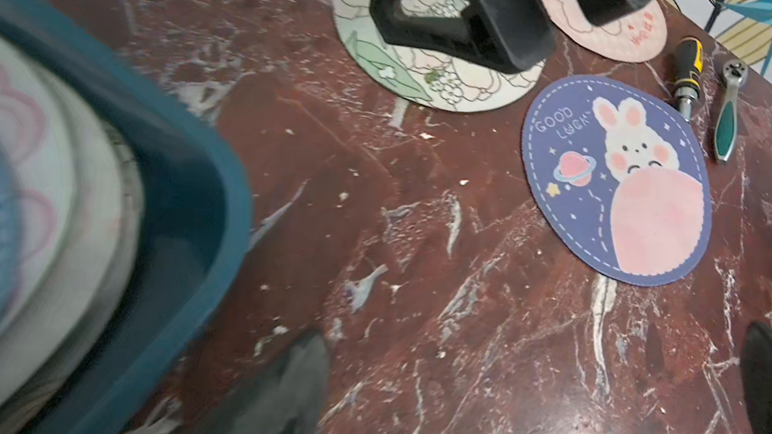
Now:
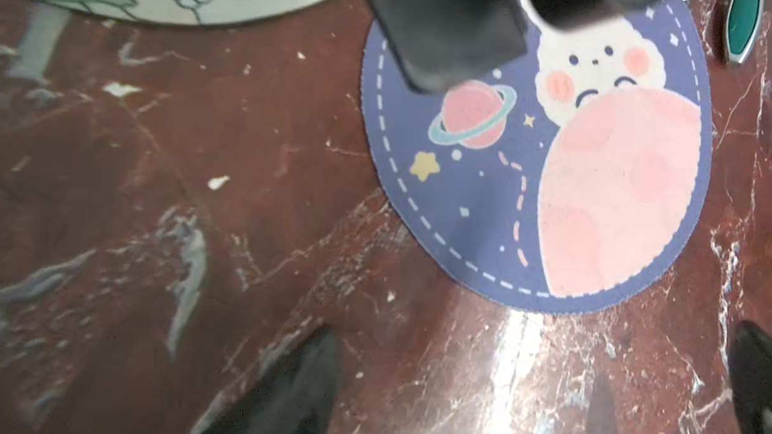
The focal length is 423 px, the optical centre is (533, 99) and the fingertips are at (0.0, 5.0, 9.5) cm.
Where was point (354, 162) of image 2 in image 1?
[520, 183]
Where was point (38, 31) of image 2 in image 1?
[398, 108]
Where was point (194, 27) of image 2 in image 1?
[453, 112]
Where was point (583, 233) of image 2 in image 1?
[636, 241]
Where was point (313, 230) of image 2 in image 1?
[503, 211]
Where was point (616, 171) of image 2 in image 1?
[653, 212]
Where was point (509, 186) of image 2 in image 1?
[595, 208]
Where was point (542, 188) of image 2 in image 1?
[612, 212]
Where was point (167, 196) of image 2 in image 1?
[445, 184]
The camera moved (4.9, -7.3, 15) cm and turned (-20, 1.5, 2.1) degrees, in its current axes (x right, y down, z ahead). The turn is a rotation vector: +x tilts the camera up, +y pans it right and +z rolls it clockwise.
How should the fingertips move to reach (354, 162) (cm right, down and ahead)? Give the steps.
Same point in image 1: (520, 183)
Lens distortion: small
Corrected for the turn = (520, 183) rotated by (20, -1.5, -2.1) degrees = (509, 34)
Disparity in x = 509 − 354 = 155 px
Pixels from centre = 509 − 533 = -24 px
Depth = (focal length × move right − pixels from centre × move ahead) ÷ disparity = (423 × 4.9 − (-24) × 15) ÷ 155 = (2072.7 − (-360)) ÷ 155 = 2432.7 ÷ 155 = 15.7 cm
Right of the camera = (x − centre x) × depth ÷ focal length = (354 − 533) × 15.7 ÷ 423 = -6.6 cm
Down from the camera = (y − centre y) × depth ÷ focal length = (162 − 99) × 15.7 ÷ 423 = 2.3 cm
Offset = (right, down, depth) − fingertips = (-6.6, 2.3, 15.7) − (0.0, 5.0, 9.5) = (-6.6, -2.7, 6.2) cm
Between the fingers? no
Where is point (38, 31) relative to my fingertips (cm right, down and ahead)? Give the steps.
Same point in image 1: (398, 108)
Lens distortion: small
Corrected for the turn = (398, 108) rotated by (20, -1.5, -2.1) degrees = (376, -40)
Disparity in x = 376 − 38 = 338 px
Pixels from centre = 376 − 533 = -157 px
Depth = (focal length × move right − pixels from centre × move ahead) ÷ disparity = (423 × 4.9 − (-157) × 15) ÷ 338 = (2072.7 − (-2355)) ÷ 338 = 4427.7 ÷ 338 = 13.1 cm
Right of the camera = (x − centre x) × depth ÷ focal length = (38 − 533) × 13.1 ÷ 423 = -15.3 cm
Down from the camera = (y − centre y) × depth ÷ focal length = (31 − 99) × 13.1 ÷ 423 = -2.1 cm
Offset = (right, down, depth) − fingertips = (-15.3, -2.1, 13.1) − (0.0, 5.0, 9.5) = (-15.3, -7.1, 3.6) cm
Between the fingers? no
